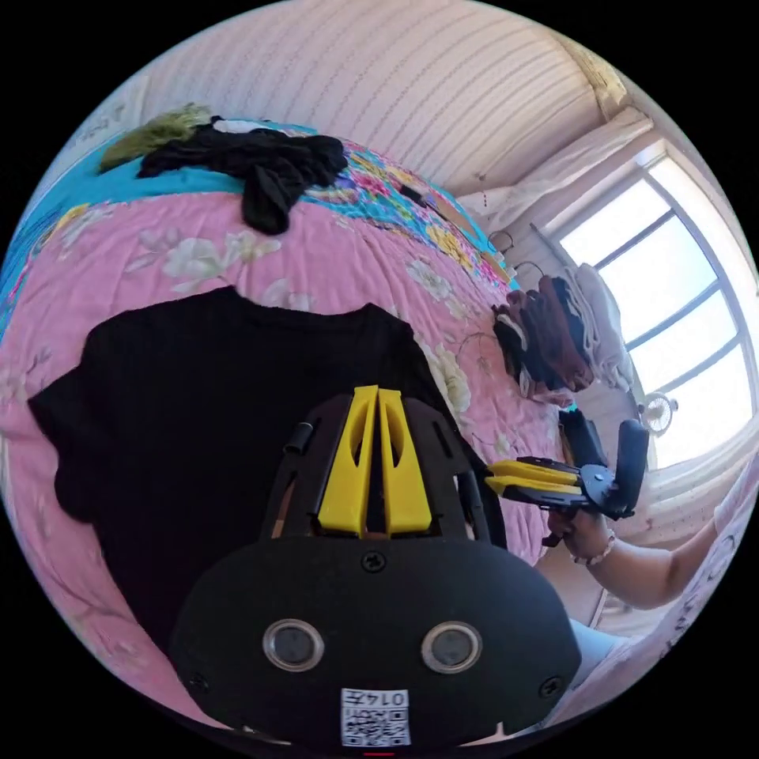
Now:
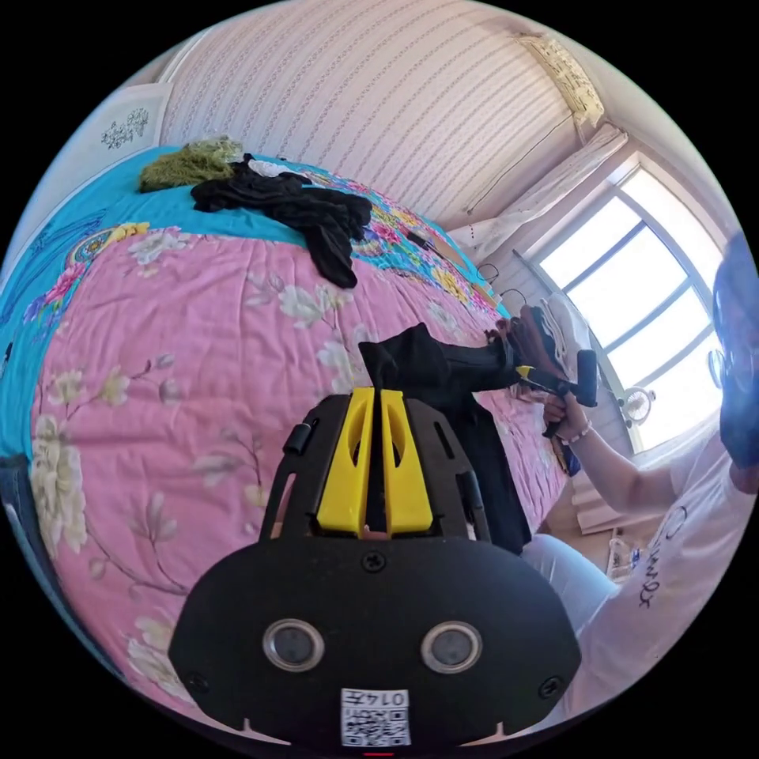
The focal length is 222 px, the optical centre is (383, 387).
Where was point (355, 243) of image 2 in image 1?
[318, 188]
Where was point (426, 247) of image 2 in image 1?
[424, 204]
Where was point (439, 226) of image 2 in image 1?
[447, 192]
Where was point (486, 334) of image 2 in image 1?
[494, 309]
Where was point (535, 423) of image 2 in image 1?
[548, 429]
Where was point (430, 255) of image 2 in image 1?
[428, 213]
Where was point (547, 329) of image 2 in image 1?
[574, 308]
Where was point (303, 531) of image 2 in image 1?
on the gripper
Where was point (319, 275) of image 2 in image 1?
[240, 222]
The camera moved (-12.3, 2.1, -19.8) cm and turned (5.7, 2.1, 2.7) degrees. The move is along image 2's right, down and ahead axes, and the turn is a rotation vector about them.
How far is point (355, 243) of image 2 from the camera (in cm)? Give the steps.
Match in image 1: (318, 188)
Lens distortion: too large to triangulate
Depth: about 71.8 cm
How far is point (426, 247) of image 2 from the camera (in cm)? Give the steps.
Match in image 1: (424, 204)
Lens distortion: too large to triangulate
Depth: about 114.6 cm
